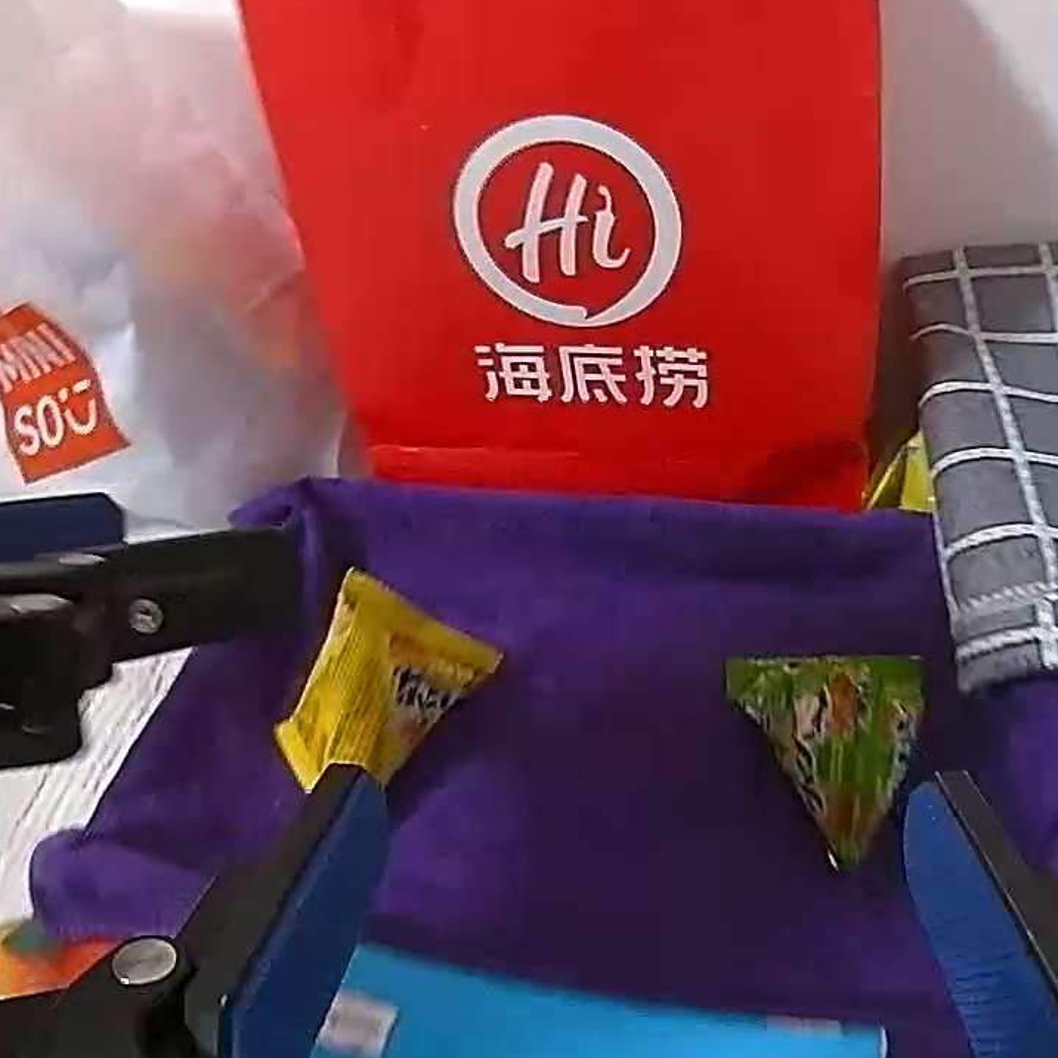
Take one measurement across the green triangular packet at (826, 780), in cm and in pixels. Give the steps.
Physical span ≈ 6.4 cm
Edge pixels: (826, 656), (826, 853)
Apparent span = 853 − 656 = 197 px
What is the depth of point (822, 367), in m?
0.340
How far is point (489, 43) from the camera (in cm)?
27.2
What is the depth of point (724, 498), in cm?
38.7
